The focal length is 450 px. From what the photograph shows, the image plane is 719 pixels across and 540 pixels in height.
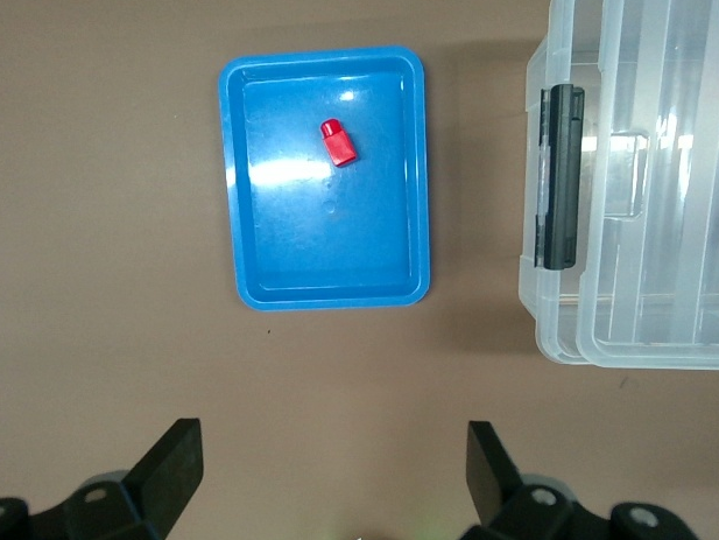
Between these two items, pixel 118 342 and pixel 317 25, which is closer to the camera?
pixel 317 25

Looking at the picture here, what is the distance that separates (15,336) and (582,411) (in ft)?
2.81

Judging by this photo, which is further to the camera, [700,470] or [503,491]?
[700,470]

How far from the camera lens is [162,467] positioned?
12.2 centimetres

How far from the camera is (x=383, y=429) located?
675mm

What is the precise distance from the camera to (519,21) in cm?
58.1

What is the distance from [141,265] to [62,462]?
0.35 m

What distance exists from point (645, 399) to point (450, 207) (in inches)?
15.88

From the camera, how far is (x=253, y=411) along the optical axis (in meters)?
0.68

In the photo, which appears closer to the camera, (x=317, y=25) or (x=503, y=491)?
(x=503, y=491)

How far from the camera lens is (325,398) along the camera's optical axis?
2.204 ft

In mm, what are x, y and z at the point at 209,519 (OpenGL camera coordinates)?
(-241, -400, -714)

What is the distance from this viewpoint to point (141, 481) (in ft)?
0.37

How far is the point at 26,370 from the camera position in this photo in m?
0.69

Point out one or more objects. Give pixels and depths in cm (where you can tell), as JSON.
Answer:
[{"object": "shallow blue tray", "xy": [324, 250], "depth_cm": 63.7}, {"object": "clear box", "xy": [640, 225]}, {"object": "red block", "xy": [339, 142], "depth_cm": 58.8}]

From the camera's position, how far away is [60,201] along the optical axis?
644mm

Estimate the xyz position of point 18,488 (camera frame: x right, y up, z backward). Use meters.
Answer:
(-0.549, -0.350, -0.720)

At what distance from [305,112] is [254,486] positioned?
22.30 inches
